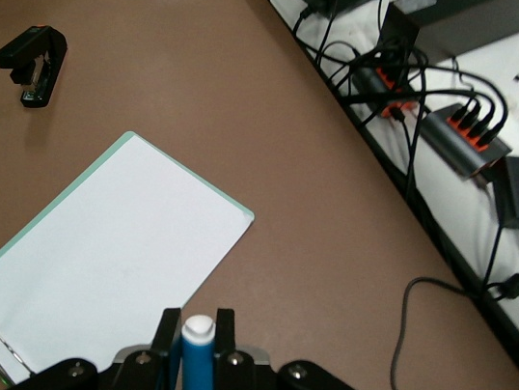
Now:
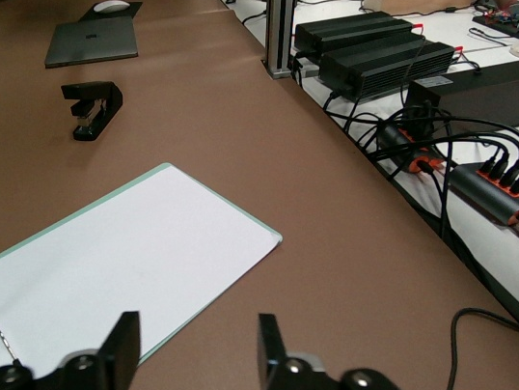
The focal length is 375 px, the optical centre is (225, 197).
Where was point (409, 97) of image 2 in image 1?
[387, 21]
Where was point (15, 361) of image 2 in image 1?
[32, 372]
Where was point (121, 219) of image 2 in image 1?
[94, 210]
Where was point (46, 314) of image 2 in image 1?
[47, 323]
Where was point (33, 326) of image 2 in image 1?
[38, 337]
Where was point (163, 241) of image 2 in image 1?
[140, 232]
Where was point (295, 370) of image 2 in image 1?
on the gripper
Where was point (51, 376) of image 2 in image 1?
on the gripper
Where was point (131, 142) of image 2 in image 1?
[87, 104]
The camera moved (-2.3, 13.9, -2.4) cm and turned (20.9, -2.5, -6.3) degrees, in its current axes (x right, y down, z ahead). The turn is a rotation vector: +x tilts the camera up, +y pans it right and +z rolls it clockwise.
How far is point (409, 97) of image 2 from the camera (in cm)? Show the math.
Match in image 1: (387, 21)
Lens distortion: small
With the camera's turn undone = (387, 21) rotated by (-20.9, 2.5, 6.3) degrees = (402, 185)
Disparity in y = 185 - 97 = 88 px
Pixels from centre = 185 - 197 = -12 px
Depth = (focal length · move down - pixels from centre · move ahead) / disparity = (375 · 13.9 - (-12) · (-2.4)) / 88 = (5212.5 - 28.8) / 88 = 5183.7 / 88 = 58.9 cm
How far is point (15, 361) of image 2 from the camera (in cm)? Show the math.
Match in image 1: (32, 372)
Lens distortion: small
With the camera's turn undone = (32, 372) rotated by (-20.9, 2.5, 6.3) degrees = (-29, 544)
Disparity in y = 544 - 361 = 183 px
Pixels from centre = 544 - 197 = 347 px
Depth = (focal length · move down - pixels from centre · move ahead) / disparity = (375 · 13.9 - 347 · (-2.4)) / 183 = (5212.5 - (-832.8)) / 183 = 6045.3 / 183 = 33.0 cm
